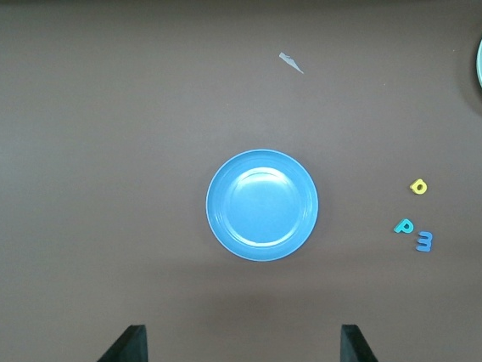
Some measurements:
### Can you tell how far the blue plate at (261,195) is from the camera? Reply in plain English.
The distance from the camera to the blue plate at (261,195) comes out to 60 centimeters.

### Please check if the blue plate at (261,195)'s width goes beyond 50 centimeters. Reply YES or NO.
NO.

